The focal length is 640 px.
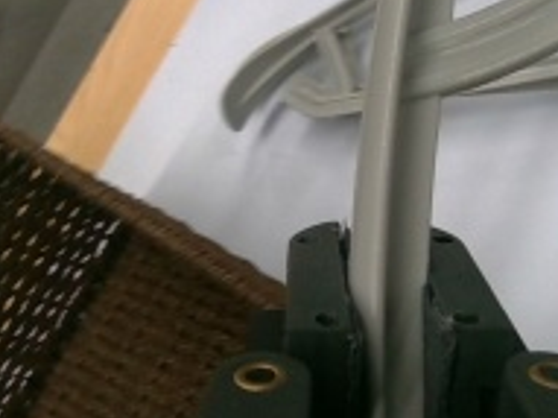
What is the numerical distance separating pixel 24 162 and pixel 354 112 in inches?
6.80

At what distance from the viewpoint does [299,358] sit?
8.0 cm

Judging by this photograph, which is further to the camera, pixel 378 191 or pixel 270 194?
pixel 270 194

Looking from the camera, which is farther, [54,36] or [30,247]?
[54,36]

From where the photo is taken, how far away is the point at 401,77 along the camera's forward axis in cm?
9.2

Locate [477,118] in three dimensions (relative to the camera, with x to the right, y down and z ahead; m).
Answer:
(0.098, -0.045, 0.312)

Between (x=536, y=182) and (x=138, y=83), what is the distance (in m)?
0.302

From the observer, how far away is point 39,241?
0.359 meters

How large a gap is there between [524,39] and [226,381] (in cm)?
5.9

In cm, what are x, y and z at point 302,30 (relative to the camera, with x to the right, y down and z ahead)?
(1.3, -9.6, 34.9)

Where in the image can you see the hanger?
[392,153]

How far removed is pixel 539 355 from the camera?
72 mm

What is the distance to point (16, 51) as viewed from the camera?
5.487 feet

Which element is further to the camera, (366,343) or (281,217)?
(281,217)

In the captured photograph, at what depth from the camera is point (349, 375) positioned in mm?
80

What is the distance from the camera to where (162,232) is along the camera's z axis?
0.228m

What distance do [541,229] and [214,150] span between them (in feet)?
0.646

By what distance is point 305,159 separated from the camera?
1.163 feet
